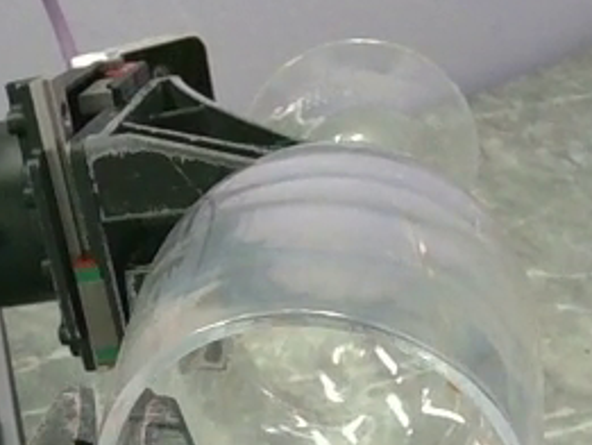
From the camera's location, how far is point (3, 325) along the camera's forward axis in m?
0.732

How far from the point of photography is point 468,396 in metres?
0.151

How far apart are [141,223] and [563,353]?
1.260ft

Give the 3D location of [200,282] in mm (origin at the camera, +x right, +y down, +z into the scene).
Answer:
(-15, 9, 153)

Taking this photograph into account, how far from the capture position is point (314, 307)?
0.462 ft

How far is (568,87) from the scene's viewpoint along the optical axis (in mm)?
836

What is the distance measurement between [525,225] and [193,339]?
1.885 ft

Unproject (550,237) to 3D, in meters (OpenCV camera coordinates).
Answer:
(0.163, 0.011, 0.672)

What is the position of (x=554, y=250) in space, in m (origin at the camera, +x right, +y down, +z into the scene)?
(0.162, 0.020, 0.657)

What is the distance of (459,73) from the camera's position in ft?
2.880

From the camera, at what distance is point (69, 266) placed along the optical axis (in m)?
0.250

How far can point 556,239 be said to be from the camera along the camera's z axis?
66.7cm

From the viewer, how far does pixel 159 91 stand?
306 millimetres

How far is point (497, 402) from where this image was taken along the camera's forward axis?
0.149 m
